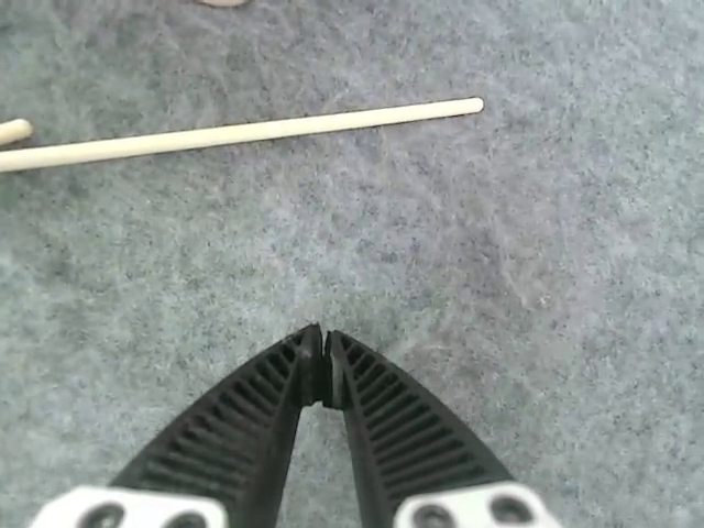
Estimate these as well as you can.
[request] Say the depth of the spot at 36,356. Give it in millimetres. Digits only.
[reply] 143
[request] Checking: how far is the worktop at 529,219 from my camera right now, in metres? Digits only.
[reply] 0.198
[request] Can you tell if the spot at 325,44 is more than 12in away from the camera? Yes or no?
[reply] No.
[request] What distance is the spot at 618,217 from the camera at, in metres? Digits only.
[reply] 0.212
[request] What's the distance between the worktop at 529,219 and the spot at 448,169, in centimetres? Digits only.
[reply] 3.8
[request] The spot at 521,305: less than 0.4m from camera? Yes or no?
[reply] Yes.
